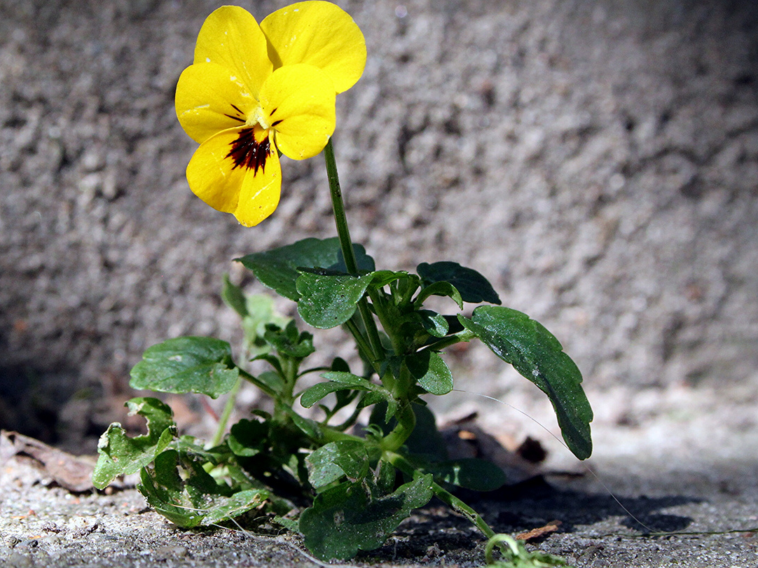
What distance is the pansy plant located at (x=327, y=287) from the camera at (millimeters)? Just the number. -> 199
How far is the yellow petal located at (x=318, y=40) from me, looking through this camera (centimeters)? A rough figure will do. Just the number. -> 21
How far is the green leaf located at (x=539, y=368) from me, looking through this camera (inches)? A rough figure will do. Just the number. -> 8
